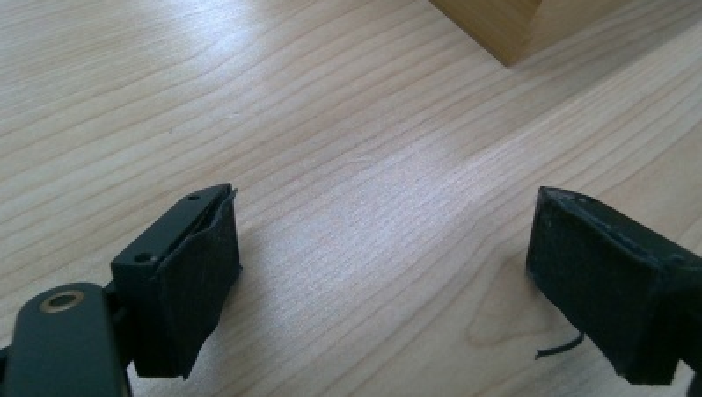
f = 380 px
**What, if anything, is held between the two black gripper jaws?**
Nothing

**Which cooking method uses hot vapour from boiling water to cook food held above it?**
Steaming

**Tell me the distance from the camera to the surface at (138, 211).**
11.3 centimeters

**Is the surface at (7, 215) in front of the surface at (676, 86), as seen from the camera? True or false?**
true

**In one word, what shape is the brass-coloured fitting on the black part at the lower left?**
Round

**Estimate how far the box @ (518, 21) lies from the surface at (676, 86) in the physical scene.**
6.4 centimeters

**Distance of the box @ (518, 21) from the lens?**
12.9 centimeters

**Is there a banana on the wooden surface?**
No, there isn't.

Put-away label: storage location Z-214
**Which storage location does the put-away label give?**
The put-away label gives location Z-214.

